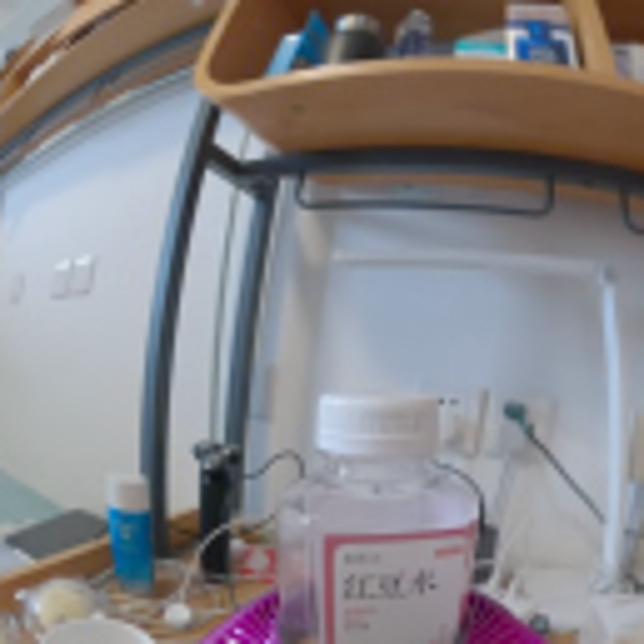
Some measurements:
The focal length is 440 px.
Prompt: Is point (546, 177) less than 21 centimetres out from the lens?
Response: no

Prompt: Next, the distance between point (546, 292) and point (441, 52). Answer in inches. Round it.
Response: approx. 12 inches

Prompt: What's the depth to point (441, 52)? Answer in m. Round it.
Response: approx. 0.40 metres

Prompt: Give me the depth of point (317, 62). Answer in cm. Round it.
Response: approx. 45 centimetres

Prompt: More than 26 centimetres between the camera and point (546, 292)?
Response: yes

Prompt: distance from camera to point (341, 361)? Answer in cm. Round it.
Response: approx. 58 centimetres

